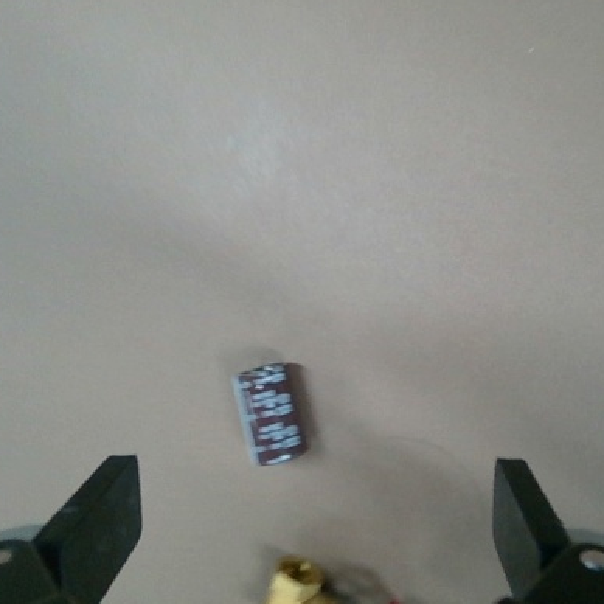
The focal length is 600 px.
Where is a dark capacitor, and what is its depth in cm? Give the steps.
Location: (267, 413)
Edges: (262, 365), (286, 461)
Span in pixels = sqrt((286 - 262)**2 + (461 - 365)**2) = 99 px
Actual span ~ 4.9 cm
Depth = focal length * actual span / span in pixels = 600 * 4.9 / 99 = 29.7 cm
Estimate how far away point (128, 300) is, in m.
0.333
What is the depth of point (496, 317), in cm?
30.7
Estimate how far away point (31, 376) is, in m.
0.340
